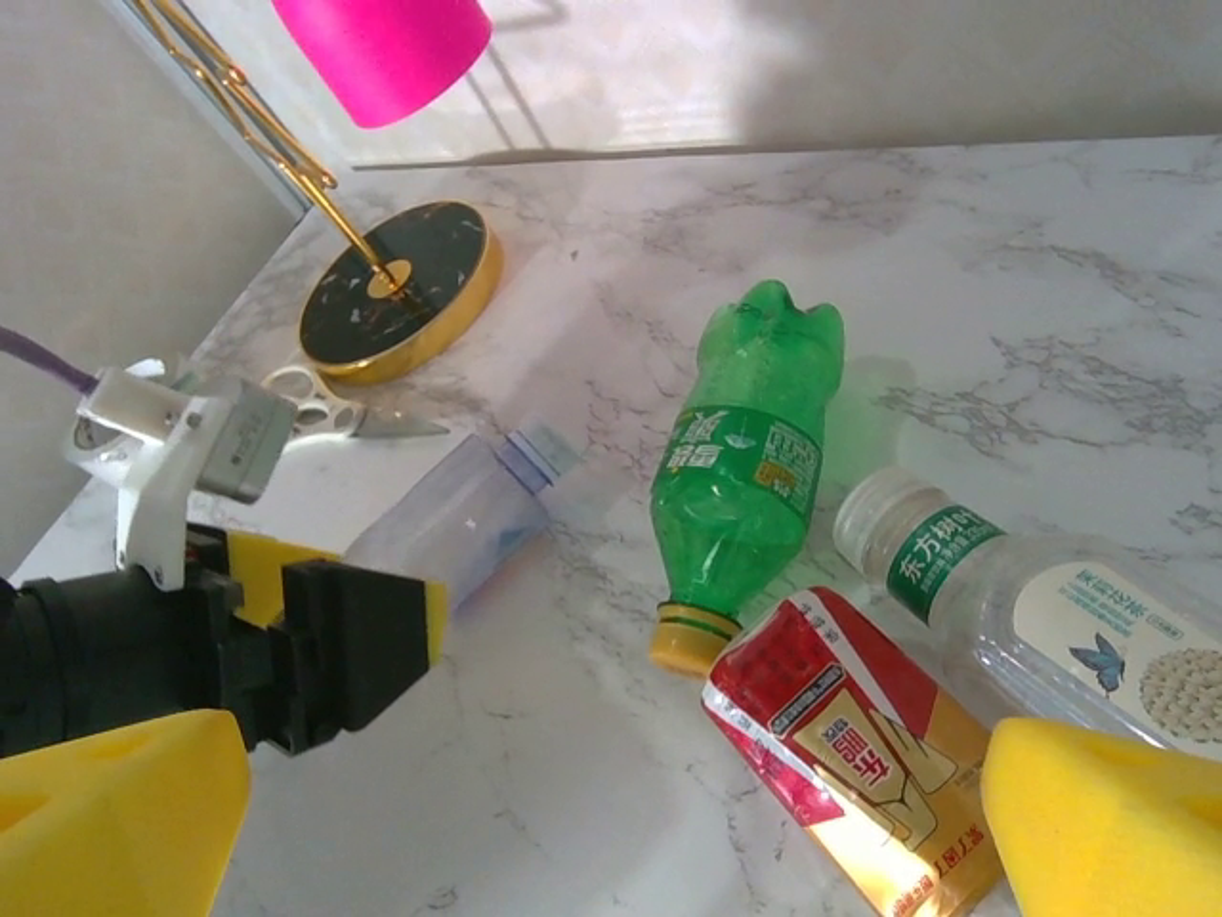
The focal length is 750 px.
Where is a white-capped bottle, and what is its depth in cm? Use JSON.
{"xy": [1054, 625], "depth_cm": 19.9}
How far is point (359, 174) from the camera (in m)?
0.675
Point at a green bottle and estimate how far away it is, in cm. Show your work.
Pixel: (736, 482)
Edge pixels: (676, 671), (795, 308)
Span in pixels = √((795 - 676)² + (671 - 308)²) = 382 px
True span ≈ 15.0 cm
Depth = focal length · true span / span in pixels = 750 · 15.0 / 382 = 29.5 cm
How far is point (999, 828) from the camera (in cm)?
9.1
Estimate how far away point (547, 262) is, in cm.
48.4
